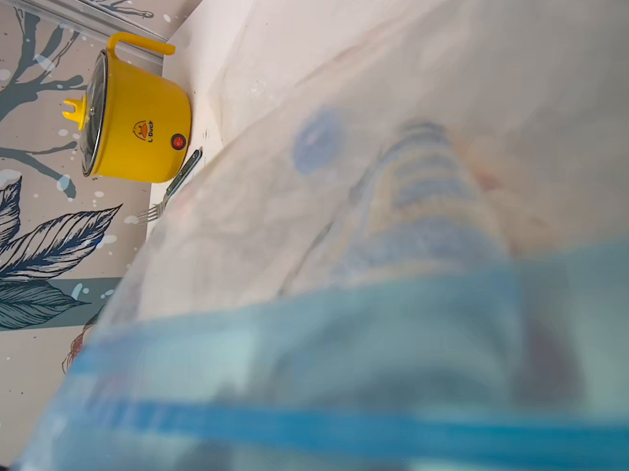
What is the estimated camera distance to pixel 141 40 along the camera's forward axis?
17.10 inches

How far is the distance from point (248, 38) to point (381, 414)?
38.5 cm

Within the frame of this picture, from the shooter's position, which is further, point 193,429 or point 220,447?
point 193,429

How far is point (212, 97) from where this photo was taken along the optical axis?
1.414ft

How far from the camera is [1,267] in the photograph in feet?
1.68

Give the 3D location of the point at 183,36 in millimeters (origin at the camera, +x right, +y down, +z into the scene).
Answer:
(-233, -330, 535)

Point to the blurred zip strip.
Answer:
(380,431)

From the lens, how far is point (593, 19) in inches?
5.92

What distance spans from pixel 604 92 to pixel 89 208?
2.379 ft

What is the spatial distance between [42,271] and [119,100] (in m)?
0.37

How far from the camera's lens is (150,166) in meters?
0.46

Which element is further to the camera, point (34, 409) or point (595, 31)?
point (34, 409)

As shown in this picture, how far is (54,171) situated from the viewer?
0.55 meters

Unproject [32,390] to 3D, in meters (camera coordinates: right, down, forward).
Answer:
(-0.515, 0.263, 0.554)

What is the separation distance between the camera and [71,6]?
52.8 centimetres

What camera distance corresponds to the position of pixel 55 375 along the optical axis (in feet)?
1.89

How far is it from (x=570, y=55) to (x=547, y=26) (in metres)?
0.02

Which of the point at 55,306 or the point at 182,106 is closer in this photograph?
the point at 182,106
